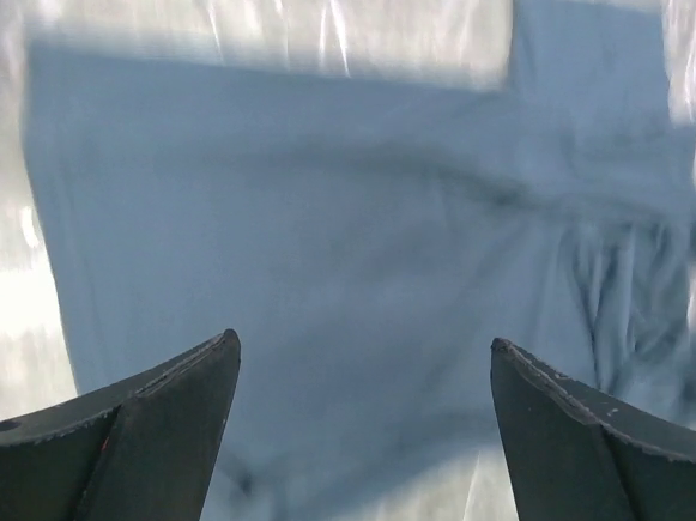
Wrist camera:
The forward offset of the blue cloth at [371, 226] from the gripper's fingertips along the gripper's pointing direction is 20.3 cm.
